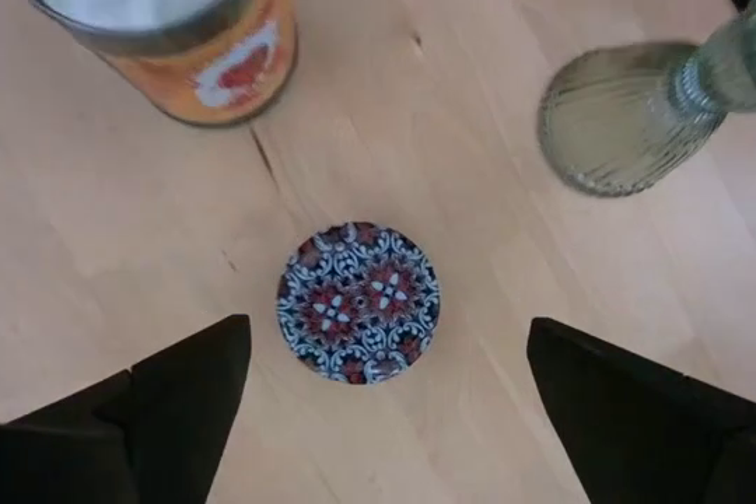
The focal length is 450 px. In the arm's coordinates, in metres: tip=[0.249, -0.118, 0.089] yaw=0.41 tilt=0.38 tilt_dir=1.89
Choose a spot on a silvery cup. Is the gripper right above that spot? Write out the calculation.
Silvery cup: at (174, 41)
Spot straight below the gripper: (368, 312)
Offset right in the image: about -0.057 m
Offset up in the image: about 0.079 m
Image right, in the arm's axes = (cos(yaw), sin(yaw)) = (cos(0.41), sin(0.41)) = (0.917, 0.399)
Image up, in the arm's axes = (-sin(yaw), cos(yaw)) = (-0.399, 0.917)
Move = offset right * image right + offset up * image up = -0.057 * (0.917, 0.399) + 0.079 * (-0.399, 0.917) = (-0.084, 0.050) m
Target = tip + move = (0.249, -0.118) + (-0.084, 0.050) = (0.165, -0.068) m
Distance to move = sqrt((-0.084)^2 + 0.050^2) = 0.098 m
Lined up (within 0.02 m)? 0.098 >= 0.02, so no
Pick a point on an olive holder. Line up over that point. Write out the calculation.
Olive holder: at (622, 119)
Spot straight below the gripper: (368, 312)
Offset right in the image: about 0.105 m
Offset up in the image: about 0.076 m
Image right, in the arm's axes = (cos(yaw), sin(yaw)) = (cos(0.41), sin(0.41)) = (0.917, 0.399)
Image up, in the arm's axes = (-sin(yaw), cos(yaw)) = (-0.399, 0.917)
Move = offset right * image right + offset up * image up = 0.105 * (0.917, 0.399) + 0.076 * (-0.399, 0.917) = (0.066, 0.112) m
Target = tip + move = (0.249, -0.118) + (0.066, 0.112) = (0.315, -0.006) m
Distance to move = sqrt(0.066^2 + 0.112^2) = 0.130 m
Lined up before the move (within 0.02 m)? 0.130 >= 0.02, so no
